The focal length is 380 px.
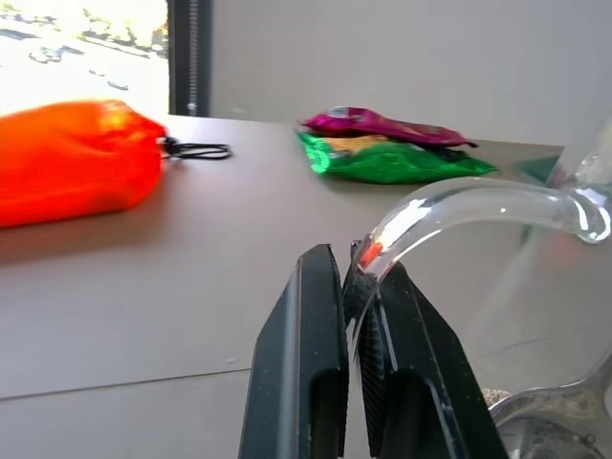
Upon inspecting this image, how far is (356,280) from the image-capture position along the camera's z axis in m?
0.076

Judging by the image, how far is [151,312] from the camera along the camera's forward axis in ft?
0.614

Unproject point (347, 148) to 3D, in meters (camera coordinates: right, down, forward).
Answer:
(0.041, -0.083, 0.377)

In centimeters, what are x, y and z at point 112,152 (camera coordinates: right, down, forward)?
(-13.0, -5.3, 25.0)

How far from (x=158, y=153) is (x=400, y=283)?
263 millimetres

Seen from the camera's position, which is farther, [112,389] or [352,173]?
[352,173]

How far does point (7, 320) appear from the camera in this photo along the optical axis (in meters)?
0.169

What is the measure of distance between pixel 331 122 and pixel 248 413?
16.16 inches

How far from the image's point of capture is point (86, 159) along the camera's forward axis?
0.238m

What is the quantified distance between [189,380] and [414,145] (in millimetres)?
350

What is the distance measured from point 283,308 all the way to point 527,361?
0.454 ft

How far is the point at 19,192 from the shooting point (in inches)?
8.63

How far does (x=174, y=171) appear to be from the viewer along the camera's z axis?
0.343m

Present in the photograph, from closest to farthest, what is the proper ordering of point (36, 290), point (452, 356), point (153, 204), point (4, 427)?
point (452, 356) → point (4, 427) → point (36, 290) → point (153, 204)

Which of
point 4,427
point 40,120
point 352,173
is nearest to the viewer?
point 4,427

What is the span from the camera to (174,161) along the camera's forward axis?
1.188 feet

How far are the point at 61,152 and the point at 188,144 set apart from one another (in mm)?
162

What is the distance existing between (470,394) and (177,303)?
0.544 ft

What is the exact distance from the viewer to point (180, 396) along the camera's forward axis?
0.149m

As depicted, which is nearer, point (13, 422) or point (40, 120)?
point (13, 422)

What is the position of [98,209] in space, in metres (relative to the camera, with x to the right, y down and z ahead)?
(-0.141, -0.014, 0.251)

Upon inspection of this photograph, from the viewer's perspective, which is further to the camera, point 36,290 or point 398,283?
point 36,290

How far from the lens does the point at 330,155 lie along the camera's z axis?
0.373 metres
